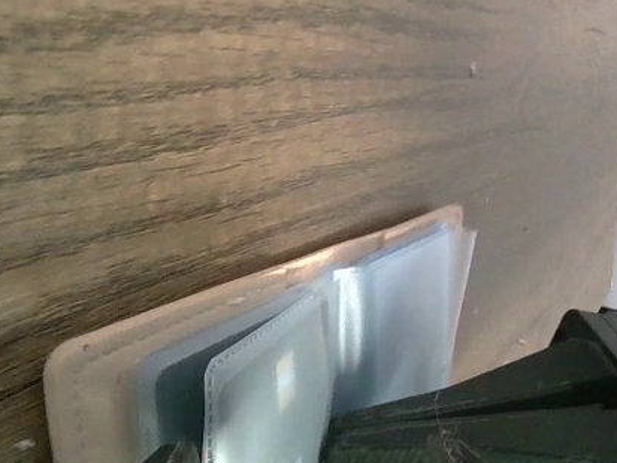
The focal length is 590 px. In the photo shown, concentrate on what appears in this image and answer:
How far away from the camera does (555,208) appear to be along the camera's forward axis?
1.190 feet

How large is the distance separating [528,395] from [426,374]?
0.050 m

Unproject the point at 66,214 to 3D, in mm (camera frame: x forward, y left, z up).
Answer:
(91, 38, 3)

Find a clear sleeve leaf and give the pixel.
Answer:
[266,453]

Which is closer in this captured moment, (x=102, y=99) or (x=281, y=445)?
(x=102, y=99)

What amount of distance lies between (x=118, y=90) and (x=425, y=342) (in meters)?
0.133

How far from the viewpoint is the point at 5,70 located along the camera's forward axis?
0.268 ft

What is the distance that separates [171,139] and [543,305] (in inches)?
12.52

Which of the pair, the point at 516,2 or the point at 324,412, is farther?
the point at 516,2

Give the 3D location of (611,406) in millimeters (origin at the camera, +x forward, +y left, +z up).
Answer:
(153, -81, -47)

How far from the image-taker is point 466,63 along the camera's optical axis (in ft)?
0.724

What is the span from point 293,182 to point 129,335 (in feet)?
0.181

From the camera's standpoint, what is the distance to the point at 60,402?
9.1cm

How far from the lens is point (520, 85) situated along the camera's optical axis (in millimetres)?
278

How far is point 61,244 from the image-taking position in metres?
0.091

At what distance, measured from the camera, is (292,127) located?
0.448 feet

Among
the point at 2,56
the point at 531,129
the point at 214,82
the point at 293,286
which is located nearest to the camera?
the point at 2,56

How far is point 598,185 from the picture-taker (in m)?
0.485
